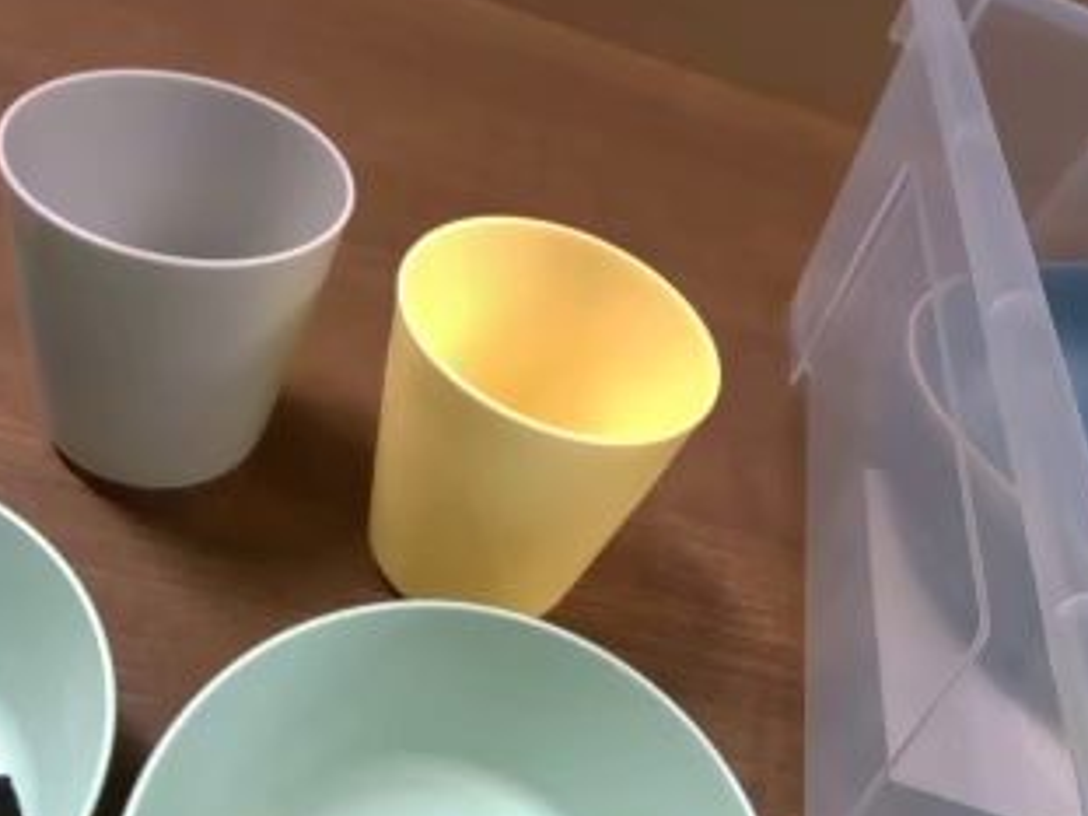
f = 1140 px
gripper aperture needed for the grey cup at [180, 194]?
0.068 metres
What is the maximum extent of the grey cup at [180, 194]?
0.100 metres
In this picture, how far from the camera is the grey cup at [180, 194]?
0.294 metres
Give me the range from the camera to the yellow cup at [554, 362].
0.300 metres
